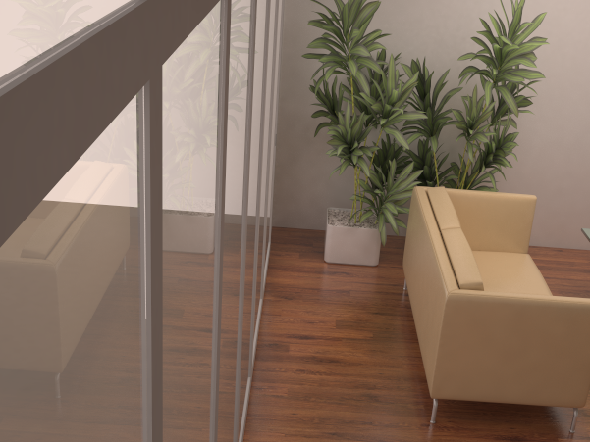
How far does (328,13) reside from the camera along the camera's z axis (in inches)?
266

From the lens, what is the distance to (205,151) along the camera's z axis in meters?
1.90

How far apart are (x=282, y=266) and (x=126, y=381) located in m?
5.47

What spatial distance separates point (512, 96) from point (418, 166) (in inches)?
37.8

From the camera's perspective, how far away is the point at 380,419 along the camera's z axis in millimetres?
4691

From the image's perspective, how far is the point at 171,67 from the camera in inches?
53.3

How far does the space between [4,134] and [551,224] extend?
709 centimetres

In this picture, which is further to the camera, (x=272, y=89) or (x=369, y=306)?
(x=369, y=306)

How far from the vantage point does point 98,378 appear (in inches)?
37.9

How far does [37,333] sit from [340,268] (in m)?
5.94

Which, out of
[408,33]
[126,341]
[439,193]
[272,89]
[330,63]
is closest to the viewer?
[126,341]

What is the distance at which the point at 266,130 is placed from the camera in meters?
4.84

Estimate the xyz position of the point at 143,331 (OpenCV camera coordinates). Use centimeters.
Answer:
(-22, 16, 124)

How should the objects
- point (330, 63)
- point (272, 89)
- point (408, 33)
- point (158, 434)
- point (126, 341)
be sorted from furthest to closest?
point (408, 33) > point (330, 63) > point (272, 89) > point (158, 434) > point (126, 341)

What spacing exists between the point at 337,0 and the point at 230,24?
164 inches

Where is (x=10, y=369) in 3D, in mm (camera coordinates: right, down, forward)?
(-216, 113, 656)

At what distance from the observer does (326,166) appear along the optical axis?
7.17 metres

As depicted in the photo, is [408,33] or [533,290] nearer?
[533,290]

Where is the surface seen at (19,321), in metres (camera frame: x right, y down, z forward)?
(-0.21, 0.08, 0.67)

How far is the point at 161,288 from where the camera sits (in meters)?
1.34

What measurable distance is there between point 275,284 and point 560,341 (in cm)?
236

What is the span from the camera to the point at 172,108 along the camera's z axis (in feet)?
4.55
